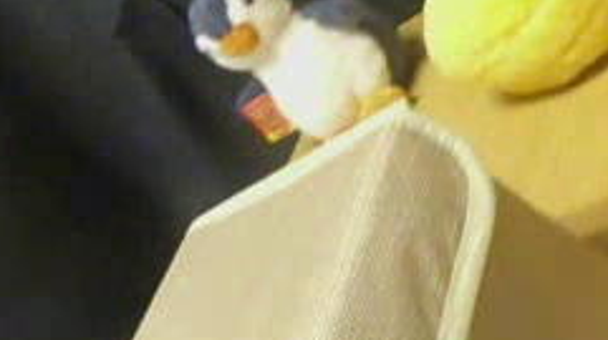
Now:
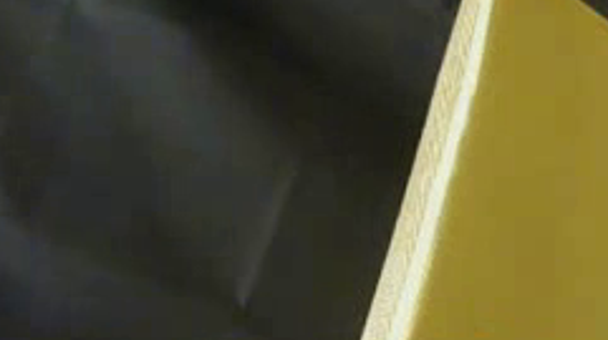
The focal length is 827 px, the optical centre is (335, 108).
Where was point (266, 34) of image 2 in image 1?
out of view
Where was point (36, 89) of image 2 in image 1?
out of view
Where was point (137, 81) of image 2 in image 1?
out of view
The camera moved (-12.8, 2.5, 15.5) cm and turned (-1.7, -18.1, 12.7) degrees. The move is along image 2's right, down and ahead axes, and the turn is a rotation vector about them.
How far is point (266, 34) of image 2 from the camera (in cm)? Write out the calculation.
Same point in image 1: out of view, so can't triangulate
Depth by eye ≈ 118.5 cm
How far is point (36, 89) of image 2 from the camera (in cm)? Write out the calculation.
Same point in image 1: out of view, so can't triangulate
Depth by eye ≈ 110.0 cm
